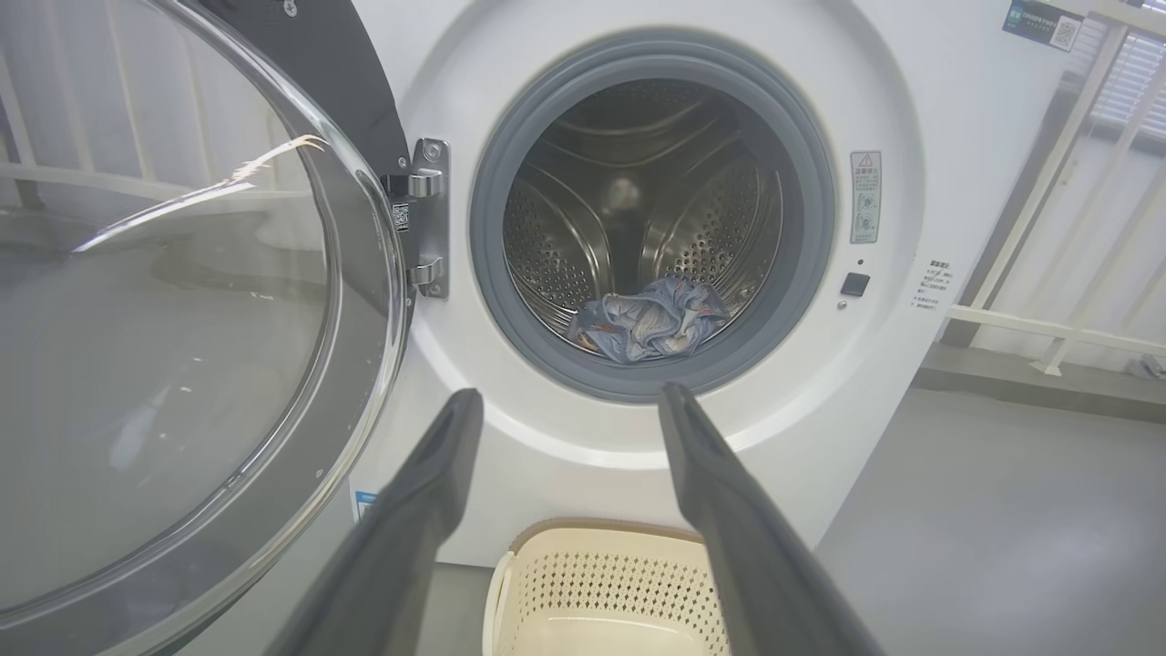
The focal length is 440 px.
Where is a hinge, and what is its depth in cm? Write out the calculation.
Location: (428, 219)
Edges: (416, 287), (418, 140)
Size in pixels = sqrt((418 - 416)^2 + (287 - 140)^2) = 147 px
Physical size: about 12.3 cm
Distance from the camera = focal length * physical size / size in pixels = 440 * 12.3 / 147 = 36.8 cm
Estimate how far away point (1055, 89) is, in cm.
32.8
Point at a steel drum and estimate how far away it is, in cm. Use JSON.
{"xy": [638, 200], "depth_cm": 72.8}
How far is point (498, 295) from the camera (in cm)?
42.6
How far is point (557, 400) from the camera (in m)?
0.484
